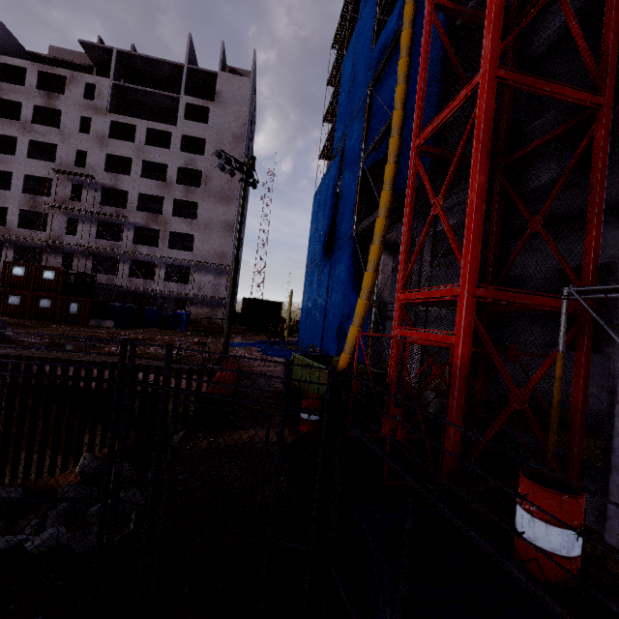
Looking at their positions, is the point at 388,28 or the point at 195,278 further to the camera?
the point at 195,278

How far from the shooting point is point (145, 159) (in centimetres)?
3716

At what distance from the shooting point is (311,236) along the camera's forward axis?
1210 inches

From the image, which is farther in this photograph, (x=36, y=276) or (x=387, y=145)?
(x=36, y=276)

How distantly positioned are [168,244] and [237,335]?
45.5 ft

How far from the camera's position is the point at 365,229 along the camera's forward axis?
1627 centimetres

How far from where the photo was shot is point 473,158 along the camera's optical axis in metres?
5.66

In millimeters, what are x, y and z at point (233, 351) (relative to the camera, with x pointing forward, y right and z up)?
(22984, -5638, -3124)

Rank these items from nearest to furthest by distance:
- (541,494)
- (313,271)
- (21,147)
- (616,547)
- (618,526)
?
(541,494), (616,547), (618,526), (313,271), (21,147)

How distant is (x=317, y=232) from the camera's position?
90.7ft

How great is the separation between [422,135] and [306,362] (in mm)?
7589

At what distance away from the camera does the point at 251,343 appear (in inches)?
1126

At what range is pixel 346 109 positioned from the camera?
2170 cm

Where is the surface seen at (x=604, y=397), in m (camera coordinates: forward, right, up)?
(9.34, 8.91, -2.64)

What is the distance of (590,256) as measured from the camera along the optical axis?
595 cm

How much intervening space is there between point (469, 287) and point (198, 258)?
3705 centimetres

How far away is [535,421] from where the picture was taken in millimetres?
5750

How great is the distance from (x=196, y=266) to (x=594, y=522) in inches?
1526

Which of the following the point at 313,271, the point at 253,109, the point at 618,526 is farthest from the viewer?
the point at 253,109

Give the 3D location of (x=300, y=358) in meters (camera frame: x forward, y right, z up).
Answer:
(11.33, -0.34, -1.79)

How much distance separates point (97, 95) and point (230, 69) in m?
17.5

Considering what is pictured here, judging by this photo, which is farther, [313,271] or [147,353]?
[313,271]

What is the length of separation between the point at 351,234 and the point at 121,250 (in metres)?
31.6
